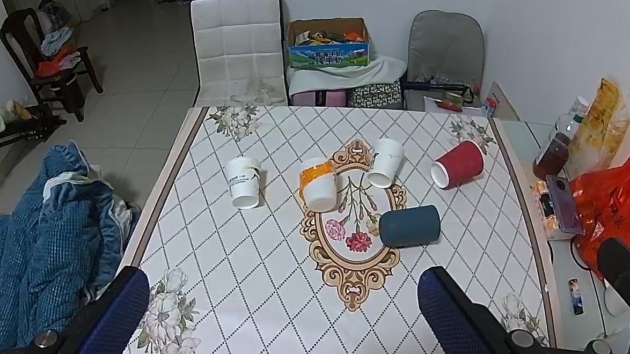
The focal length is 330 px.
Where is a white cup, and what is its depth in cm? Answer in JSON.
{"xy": [385, 155], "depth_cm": 67.3}
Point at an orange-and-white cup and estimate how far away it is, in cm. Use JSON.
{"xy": [318, 183], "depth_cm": 63.0}
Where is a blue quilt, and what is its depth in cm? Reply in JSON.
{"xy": [33, 253], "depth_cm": 87.4}
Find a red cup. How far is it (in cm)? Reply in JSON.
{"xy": [459, 164], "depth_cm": 64.1}
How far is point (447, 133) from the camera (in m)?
0.801
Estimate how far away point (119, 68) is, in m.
2.636
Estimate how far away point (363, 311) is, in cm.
51.8
